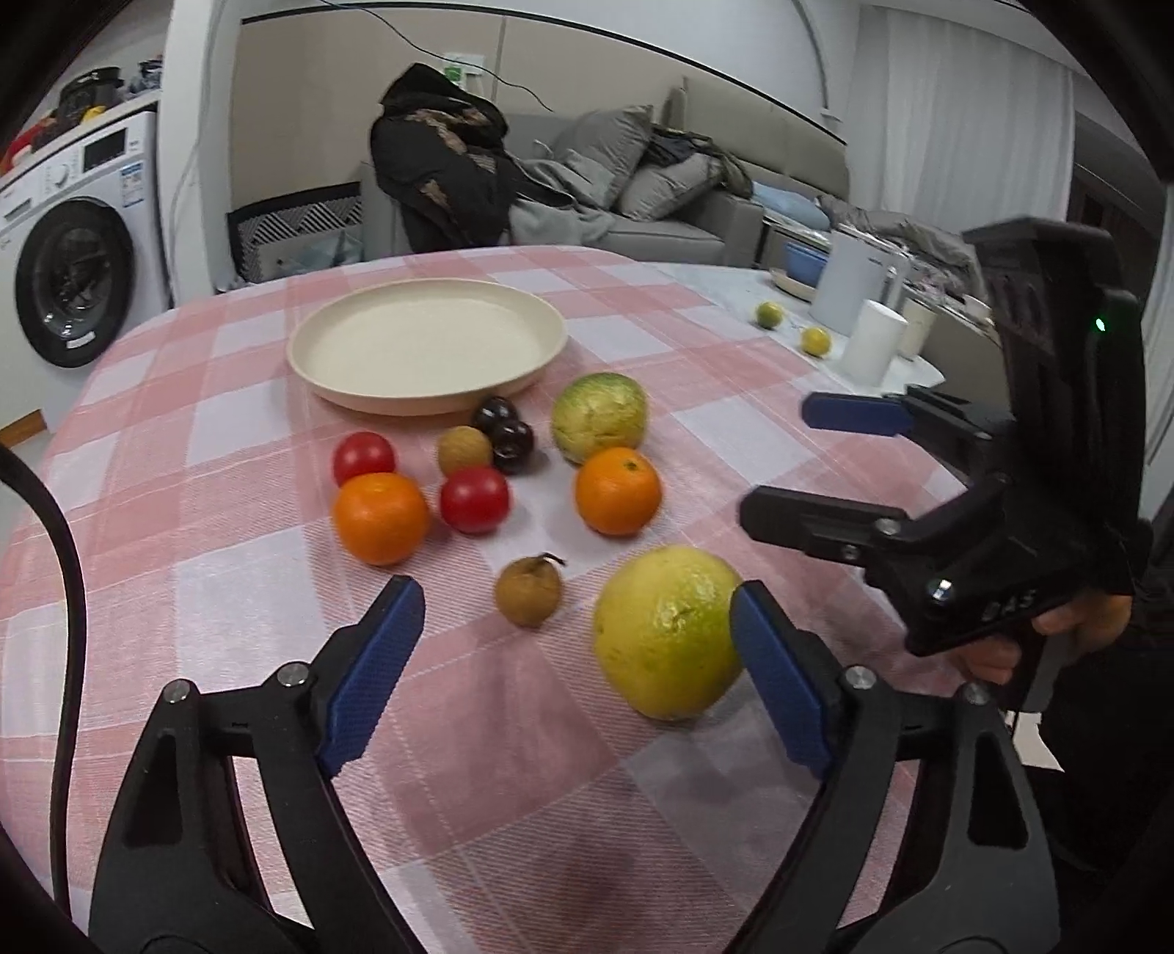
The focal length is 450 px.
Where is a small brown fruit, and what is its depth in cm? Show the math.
Position in the image: (529, 591)
Edges: (493, 588), (563, 592)
Size in pixels = √((563 - 493)² + (592 - 588)²) = 70 px
Real size ≈ 2.6 cm
Depth = focal length · real size / size in pixels = 450 · 2.6 / 70 = 16.7 cm
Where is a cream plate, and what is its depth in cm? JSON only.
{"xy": [430, 346], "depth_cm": 31.4}
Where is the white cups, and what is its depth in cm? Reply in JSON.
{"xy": [874, 342], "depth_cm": 57.4}
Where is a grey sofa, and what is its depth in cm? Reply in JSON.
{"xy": [661, 213], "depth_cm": 140.2}
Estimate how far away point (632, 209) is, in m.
1.364
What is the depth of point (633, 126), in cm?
118.5
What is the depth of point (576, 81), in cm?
138.6
